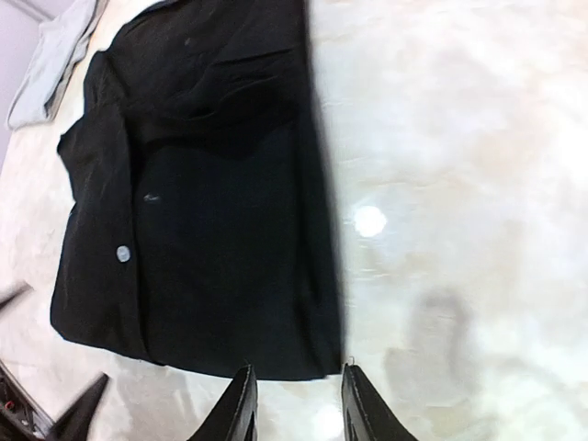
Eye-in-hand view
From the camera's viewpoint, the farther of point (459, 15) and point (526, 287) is point (459, 15).
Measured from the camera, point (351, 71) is 0.218 meters away.
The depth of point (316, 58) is 0.230 meters.
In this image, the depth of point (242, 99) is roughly 0.212 meters.
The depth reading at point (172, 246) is 0.206 meters.
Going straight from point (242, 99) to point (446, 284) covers 0.185 meters.
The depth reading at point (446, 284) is 0.174 meters.
